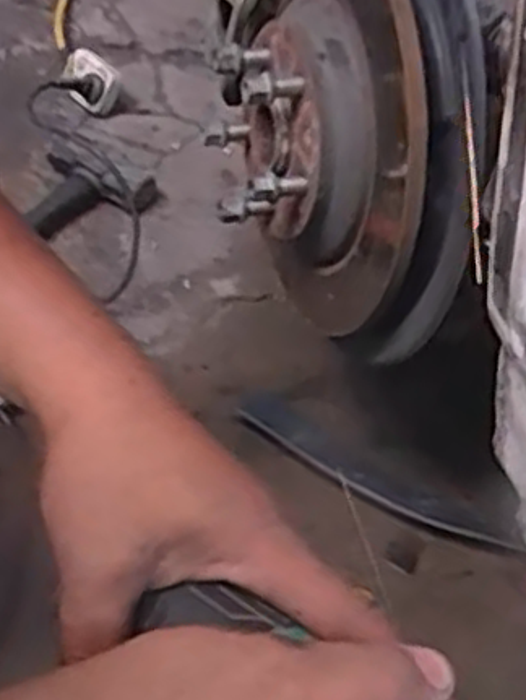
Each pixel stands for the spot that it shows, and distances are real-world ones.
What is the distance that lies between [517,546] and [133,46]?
0.788 meters

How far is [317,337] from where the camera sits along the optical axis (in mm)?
1006

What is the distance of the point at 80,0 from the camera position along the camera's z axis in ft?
4.258

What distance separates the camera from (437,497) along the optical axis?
0.905 m

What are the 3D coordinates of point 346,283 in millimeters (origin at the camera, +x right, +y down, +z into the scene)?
(59, -47, 701)

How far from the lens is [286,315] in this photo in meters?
1.029

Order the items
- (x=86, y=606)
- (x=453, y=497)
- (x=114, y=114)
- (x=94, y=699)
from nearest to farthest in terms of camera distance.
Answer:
(x=94, y=699), (x=86, y=606), (x=453, y=497), (x=114, y=114)

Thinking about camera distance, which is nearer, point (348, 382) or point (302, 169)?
point (302, 169)

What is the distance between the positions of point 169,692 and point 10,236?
0.193m

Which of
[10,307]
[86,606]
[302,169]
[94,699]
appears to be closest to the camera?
[94,699]

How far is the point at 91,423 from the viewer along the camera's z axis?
35.8 cm

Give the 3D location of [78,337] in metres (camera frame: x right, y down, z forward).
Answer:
(-0.070, -0.005, 0.371)

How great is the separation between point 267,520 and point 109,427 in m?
0.066

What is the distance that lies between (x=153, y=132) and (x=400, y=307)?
603mm

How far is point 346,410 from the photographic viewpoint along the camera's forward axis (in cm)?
97.8

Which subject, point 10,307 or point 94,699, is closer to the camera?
point 94,699

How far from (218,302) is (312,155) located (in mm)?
412

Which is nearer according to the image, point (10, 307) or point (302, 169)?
point (10, 307)

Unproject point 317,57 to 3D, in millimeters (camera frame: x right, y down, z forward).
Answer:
(34, -188, 635)

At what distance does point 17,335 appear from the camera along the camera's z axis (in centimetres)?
37.4

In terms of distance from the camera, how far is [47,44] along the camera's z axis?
4.090ft

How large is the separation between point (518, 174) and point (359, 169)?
353 millimetres

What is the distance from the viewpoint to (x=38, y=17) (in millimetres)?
1280
